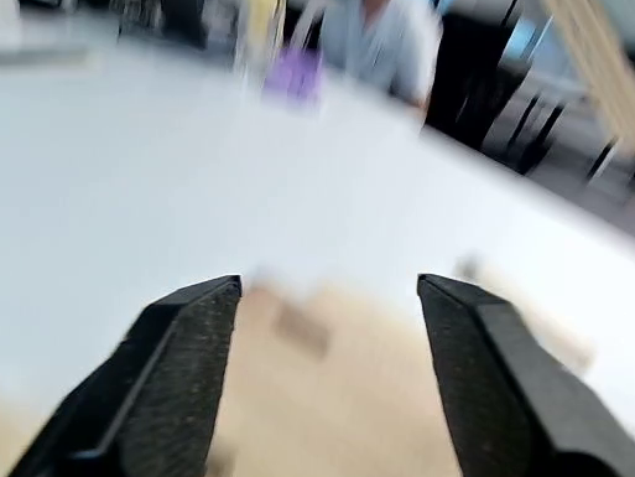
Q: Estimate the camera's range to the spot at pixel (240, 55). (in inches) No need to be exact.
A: about 31 inches
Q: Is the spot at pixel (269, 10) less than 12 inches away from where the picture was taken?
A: no
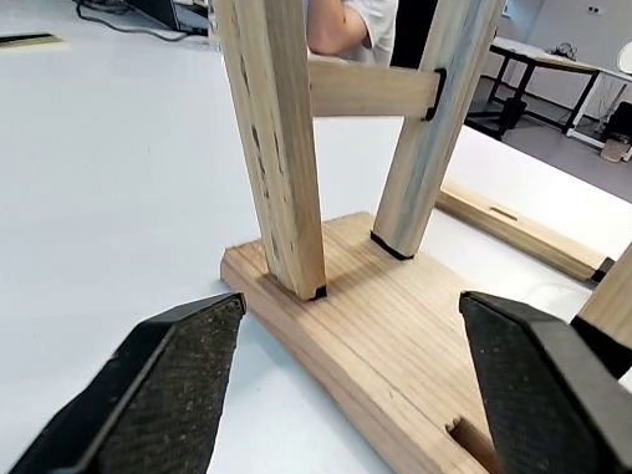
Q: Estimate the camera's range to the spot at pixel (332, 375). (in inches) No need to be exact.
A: about 7 inches
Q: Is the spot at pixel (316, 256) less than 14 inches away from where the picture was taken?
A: yes
